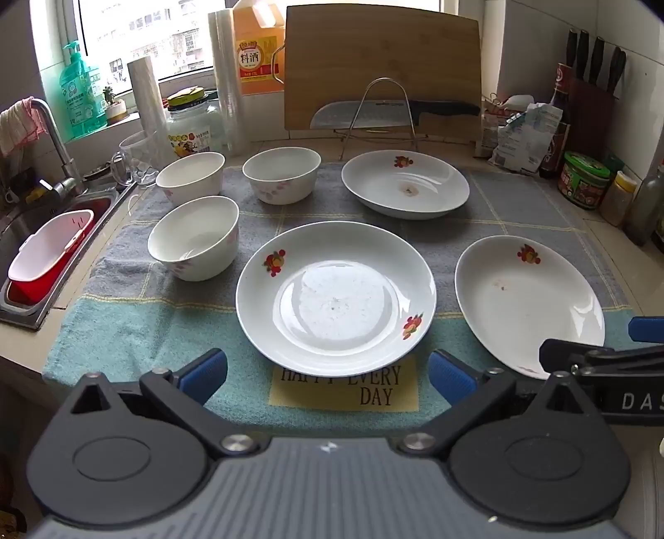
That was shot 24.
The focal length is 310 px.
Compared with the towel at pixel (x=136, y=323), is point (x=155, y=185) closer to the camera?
No
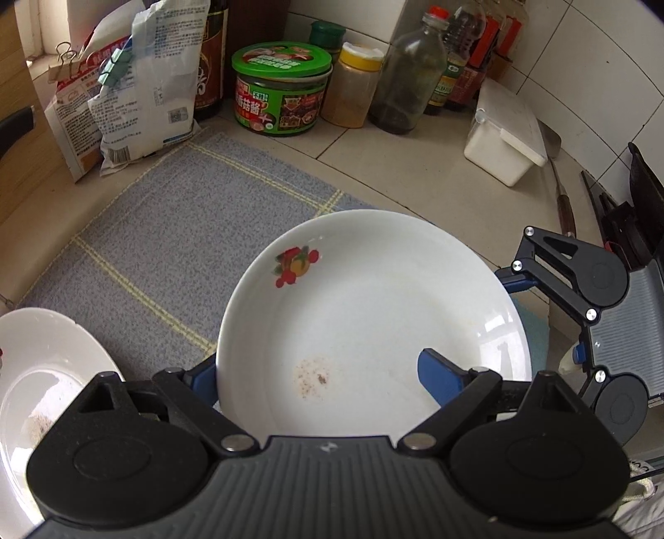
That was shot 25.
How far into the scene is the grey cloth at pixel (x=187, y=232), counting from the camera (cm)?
21.8 cm
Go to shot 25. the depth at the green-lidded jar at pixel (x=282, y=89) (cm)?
24.6 cm
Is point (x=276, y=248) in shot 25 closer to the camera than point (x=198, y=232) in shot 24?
Yes
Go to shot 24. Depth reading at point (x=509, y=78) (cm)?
44.8 cm
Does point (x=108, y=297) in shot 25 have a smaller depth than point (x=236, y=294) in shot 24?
Yes
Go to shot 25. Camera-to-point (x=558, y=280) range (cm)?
15.6 cm
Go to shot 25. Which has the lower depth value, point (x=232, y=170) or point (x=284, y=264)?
Point (x=284, y=264)
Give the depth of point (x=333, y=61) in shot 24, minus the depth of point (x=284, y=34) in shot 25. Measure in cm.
11.6 cm
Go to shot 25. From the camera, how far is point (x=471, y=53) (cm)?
33.2 cm
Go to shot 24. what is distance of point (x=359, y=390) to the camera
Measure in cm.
23.3 cm
